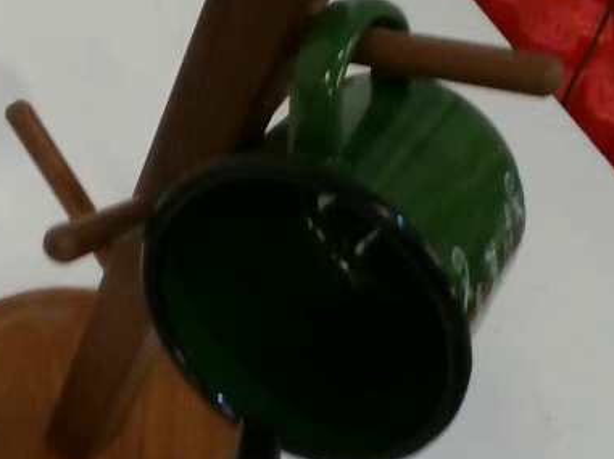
the green mug grip opening (metres): 0.068
depth of the green mug (metres): 0.309
approx. length of the green mug (metres): 0.109
